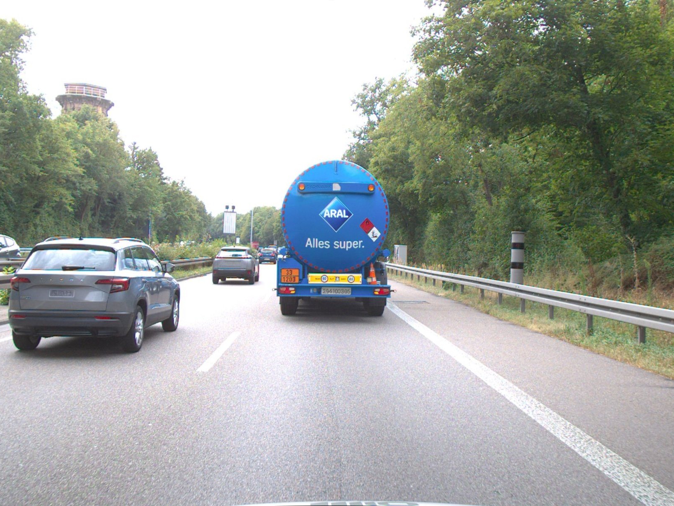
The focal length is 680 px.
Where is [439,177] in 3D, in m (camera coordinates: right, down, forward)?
(5.56, -3.88, 36.78)

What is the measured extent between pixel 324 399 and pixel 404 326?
7316 millimetres

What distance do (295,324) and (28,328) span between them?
6.88 metres

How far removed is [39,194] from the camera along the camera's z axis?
57980mm

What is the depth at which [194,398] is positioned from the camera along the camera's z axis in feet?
23.2

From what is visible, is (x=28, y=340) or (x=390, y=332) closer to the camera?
(x=28, y=340)

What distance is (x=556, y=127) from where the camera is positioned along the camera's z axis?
20.1 meters

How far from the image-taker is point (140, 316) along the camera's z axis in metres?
9.94

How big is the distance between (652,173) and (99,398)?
16.5 m

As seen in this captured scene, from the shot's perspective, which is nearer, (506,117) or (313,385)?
(313,385)

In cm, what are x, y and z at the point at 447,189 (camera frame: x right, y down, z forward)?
(613, -336, 3769)

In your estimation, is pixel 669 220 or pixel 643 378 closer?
pixel 643 378

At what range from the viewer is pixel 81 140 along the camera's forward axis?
69.3 m

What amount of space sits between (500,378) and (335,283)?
582 centimetres

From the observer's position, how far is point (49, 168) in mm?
56224

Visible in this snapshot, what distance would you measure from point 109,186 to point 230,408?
71792 mm

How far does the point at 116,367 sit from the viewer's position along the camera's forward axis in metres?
8.78

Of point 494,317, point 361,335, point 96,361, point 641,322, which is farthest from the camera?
point 494,317

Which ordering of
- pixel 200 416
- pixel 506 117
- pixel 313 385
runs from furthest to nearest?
pixel 506 117 → pixel 313 385 → pixel 200 416

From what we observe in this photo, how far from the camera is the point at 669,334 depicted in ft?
36.8

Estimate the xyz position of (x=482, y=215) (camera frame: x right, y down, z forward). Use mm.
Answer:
(7000, -1697, 32740)

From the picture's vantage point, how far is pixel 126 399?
697cm

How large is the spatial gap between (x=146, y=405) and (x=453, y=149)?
2493cm
